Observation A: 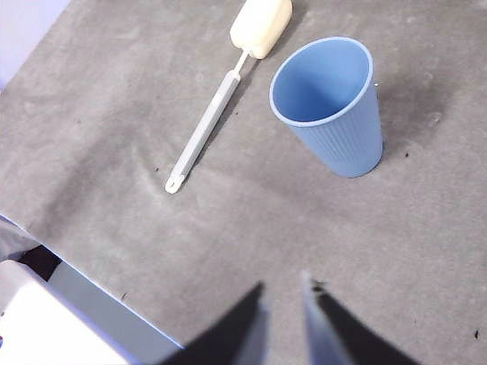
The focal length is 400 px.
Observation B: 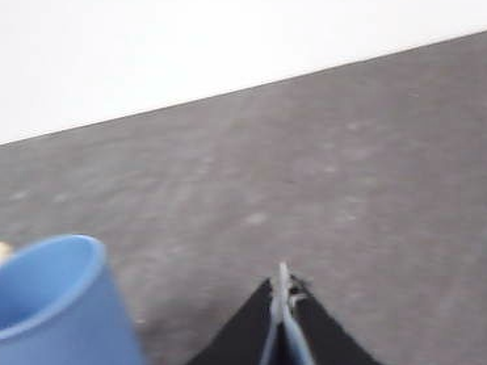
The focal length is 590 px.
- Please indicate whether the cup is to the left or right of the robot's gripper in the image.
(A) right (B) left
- (B) left
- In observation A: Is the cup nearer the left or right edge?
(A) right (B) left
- (A) right
